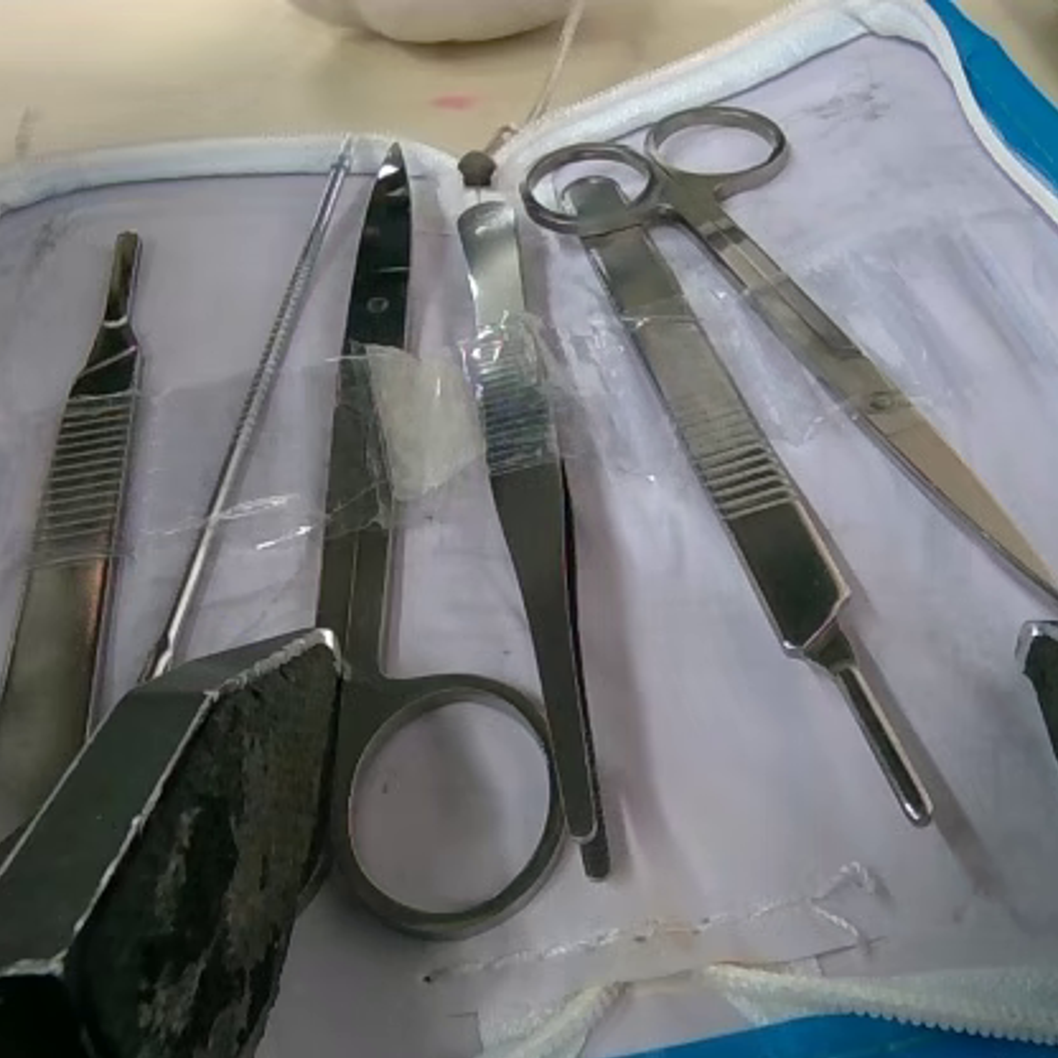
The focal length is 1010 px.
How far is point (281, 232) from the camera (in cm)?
16.3
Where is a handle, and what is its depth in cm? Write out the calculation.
Location: (377, 705)
Opposite edges: (446, 675), (446, 937)
Apparent span = 937 − 675 = 262 px
True span ≈ 2.7 cm
Depth = focal length × true span ÷ apparent span = 1010 × 2.7 ÷ 262 = 10.4 cm
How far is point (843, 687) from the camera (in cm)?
10.3
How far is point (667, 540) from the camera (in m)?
0.118
